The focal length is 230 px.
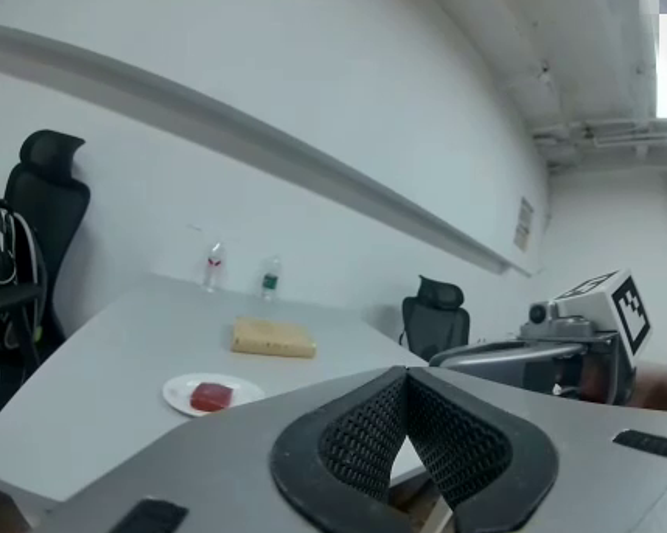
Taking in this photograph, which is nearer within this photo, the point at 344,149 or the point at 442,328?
the point at 344,149

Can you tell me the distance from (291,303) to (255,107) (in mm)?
881

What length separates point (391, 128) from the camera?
113.3 cm

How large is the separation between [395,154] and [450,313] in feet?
3.258

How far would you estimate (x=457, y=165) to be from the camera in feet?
4.559

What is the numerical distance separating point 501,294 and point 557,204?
5.053 feet

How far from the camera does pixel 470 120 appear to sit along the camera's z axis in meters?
1.373

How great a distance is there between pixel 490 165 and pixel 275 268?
5.965ft

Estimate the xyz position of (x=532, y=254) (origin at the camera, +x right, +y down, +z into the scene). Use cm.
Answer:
(231.5, -12.7, 211.0)

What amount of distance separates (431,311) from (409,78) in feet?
4.661

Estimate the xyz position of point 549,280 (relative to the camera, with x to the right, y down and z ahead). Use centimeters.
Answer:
(258.7, 21.2, 207.2)

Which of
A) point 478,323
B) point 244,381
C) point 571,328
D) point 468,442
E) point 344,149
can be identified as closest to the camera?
point 468,442

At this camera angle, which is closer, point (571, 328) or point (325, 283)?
point (571, 328)

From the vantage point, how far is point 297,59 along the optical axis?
87.4 cm

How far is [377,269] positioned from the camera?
55.66 inches

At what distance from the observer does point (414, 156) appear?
1228 millimetres

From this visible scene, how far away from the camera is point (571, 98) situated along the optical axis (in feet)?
3.597

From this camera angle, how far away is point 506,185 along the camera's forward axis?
1.682 m

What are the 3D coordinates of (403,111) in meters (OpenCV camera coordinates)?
(0.359, -0.901, 1.144)

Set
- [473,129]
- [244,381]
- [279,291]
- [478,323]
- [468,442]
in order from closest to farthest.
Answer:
[468,442]
[244,381]
[279,291]
[473,129]
[478,323]

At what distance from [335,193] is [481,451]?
4.145 ft

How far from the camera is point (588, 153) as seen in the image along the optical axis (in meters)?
1.509

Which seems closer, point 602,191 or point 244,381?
point 244,381
